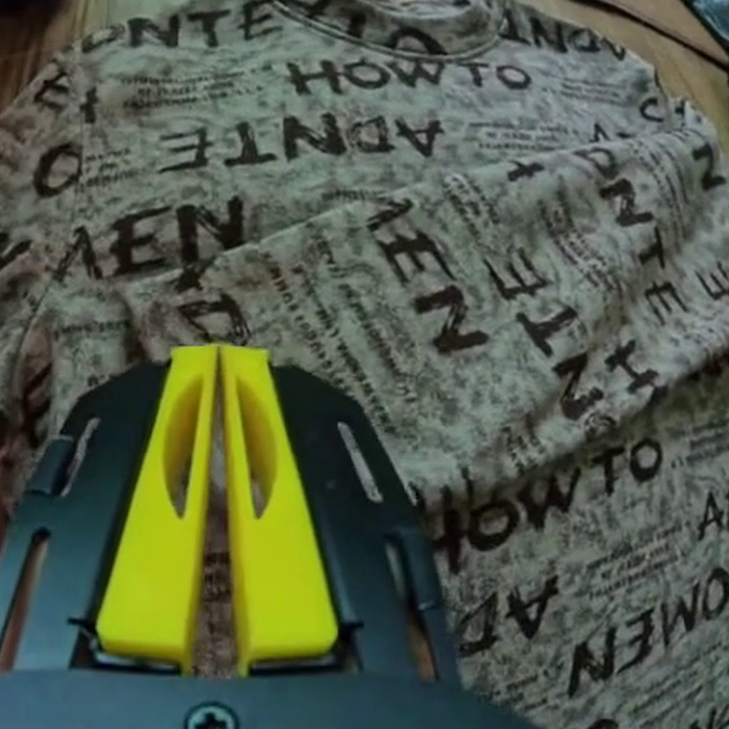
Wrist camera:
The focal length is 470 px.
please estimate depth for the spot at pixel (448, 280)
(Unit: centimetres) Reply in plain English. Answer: The spot at pixel (448, 280) has a depth from the camera of 27.6 cm.
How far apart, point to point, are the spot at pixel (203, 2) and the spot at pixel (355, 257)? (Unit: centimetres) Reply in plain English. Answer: Measured in 3D, the distance from the spot at pixel (203, 2) to the spot at pixel (355, 257) is 23.4 cm.
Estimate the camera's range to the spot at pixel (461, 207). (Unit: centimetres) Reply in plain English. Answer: Seen from the camera, the spot at pixel (461, 207) lies at a depth of 28.9 cm.
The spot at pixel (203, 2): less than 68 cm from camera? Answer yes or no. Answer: Yes.
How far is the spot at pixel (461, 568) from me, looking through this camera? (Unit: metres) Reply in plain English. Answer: In this image, the depth of the spot at pixel (461, 568) is roughly 0.236 m.
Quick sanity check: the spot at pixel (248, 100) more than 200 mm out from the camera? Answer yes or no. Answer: Yes.
